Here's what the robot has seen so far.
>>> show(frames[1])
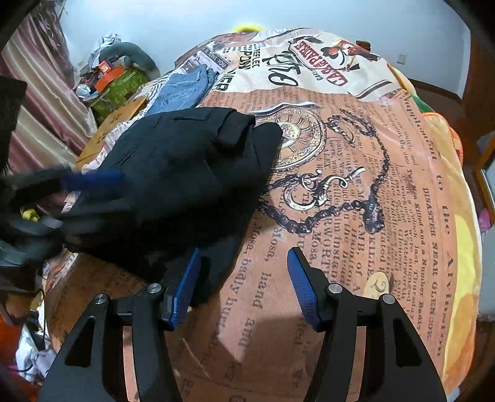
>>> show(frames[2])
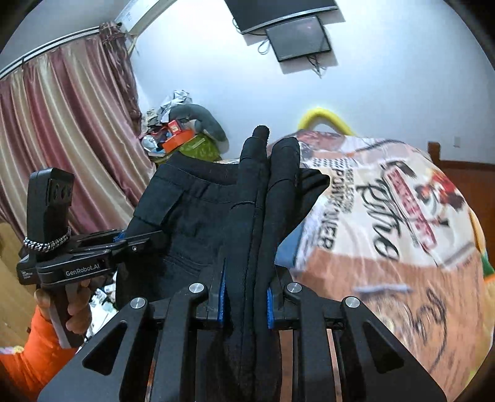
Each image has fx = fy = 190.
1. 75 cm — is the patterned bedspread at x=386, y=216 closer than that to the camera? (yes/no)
yes
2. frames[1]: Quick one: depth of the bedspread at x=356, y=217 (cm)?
14.0
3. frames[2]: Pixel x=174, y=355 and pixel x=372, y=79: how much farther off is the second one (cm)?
81.7
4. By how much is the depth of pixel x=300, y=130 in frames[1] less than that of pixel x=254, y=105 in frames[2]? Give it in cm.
118.9
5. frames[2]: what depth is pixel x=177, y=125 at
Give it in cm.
143.6
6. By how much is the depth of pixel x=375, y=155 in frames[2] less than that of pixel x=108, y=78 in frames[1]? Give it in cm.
49.2
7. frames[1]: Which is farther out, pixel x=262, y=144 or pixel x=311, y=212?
pixel x=262, y=144
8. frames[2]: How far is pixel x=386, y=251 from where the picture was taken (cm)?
26.8
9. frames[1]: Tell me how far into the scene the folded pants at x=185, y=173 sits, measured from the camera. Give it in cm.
12.7
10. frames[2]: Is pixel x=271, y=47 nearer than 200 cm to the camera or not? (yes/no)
yes
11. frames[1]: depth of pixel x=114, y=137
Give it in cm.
42.2
